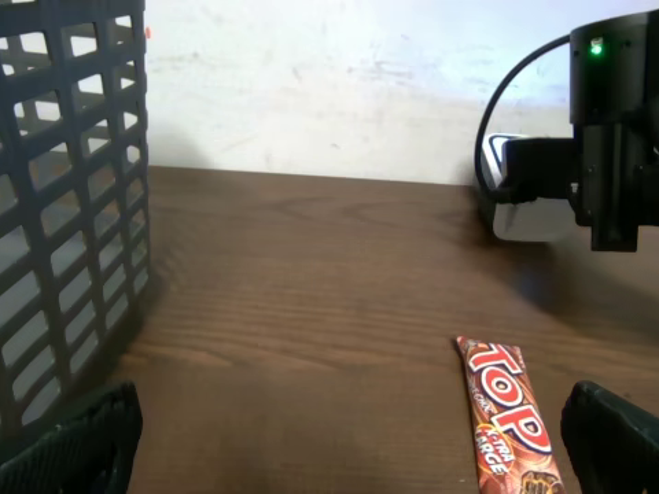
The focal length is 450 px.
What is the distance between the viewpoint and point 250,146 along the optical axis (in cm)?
60.5

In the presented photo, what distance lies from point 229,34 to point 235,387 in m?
0.42

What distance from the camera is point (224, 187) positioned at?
0.57 m

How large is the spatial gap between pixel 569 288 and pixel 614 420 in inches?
15.48

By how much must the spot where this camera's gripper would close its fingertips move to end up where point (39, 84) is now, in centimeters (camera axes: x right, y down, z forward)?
(-12.0, -10.0, 8.9)

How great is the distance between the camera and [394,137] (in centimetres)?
59.1

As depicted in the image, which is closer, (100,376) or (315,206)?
(100,376)

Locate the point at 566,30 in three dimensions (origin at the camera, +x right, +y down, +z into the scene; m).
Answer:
(0.283, -0.259, 0.516)

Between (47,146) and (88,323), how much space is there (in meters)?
0.11

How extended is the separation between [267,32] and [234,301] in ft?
1.10

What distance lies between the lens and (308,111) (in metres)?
0.58

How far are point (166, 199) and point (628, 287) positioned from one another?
20.13 inches

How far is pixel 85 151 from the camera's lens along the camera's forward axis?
229mm

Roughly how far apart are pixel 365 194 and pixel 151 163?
0.980ft

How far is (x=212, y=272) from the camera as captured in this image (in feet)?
1.37

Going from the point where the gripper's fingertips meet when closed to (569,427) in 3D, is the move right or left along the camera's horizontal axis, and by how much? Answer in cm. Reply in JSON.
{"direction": "right", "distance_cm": 4.8}

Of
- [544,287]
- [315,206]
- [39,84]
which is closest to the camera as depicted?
[39,84]

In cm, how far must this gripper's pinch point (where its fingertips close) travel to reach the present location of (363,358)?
24.5

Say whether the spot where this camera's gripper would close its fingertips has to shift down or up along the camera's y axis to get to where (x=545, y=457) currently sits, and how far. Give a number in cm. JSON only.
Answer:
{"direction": "down", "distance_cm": 8.8}

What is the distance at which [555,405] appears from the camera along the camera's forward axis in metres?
0.30

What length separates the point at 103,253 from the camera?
27.5 centimetres

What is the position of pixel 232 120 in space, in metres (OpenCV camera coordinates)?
(-0.125, -0.166, 0.587)

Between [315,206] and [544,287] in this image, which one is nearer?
[544,287]

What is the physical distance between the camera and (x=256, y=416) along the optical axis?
287 mm

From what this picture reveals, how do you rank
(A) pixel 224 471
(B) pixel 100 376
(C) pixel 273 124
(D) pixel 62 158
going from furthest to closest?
(C) pixel 273 124
(B) pixel 100 376
(A) pixel 224 471
(D) pixel 62 158

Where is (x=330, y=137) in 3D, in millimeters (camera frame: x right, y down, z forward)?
(2, -145, 594)

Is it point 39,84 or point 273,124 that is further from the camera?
point 273,124
